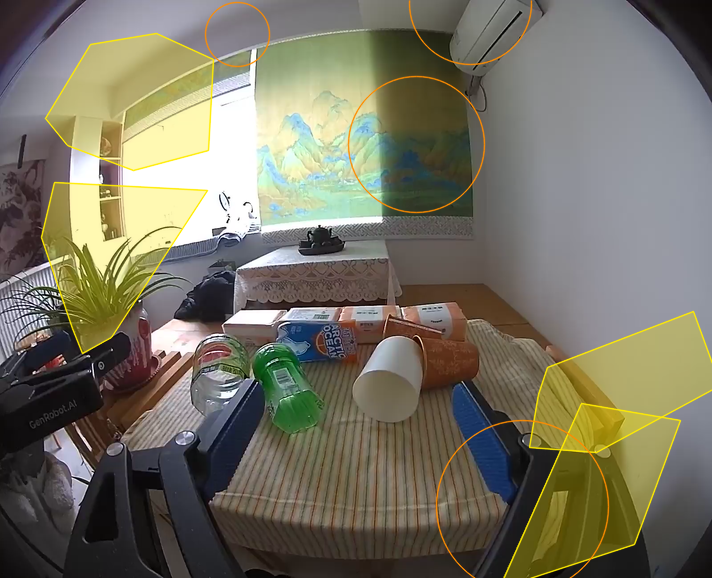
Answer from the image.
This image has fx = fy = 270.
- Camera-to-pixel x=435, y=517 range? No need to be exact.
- around 176 mm
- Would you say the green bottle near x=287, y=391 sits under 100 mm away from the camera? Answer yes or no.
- no
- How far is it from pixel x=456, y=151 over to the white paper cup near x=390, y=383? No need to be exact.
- around 1761 mm
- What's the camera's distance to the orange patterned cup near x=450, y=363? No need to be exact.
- around 327 mm
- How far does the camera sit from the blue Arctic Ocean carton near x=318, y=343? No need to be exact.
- around 406 mm
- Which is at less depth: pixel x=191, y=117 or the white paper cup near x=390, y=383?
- the white paper cup near x=390, y=383
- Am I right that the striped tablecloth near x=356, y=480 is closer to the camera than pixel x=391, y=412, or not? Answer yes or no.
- yes
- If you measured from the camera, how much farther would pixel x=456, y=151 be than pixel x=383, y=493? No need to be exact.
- around 1297 mm
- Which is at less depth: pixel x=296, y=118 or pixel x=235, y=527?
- pixel x=235, y=527
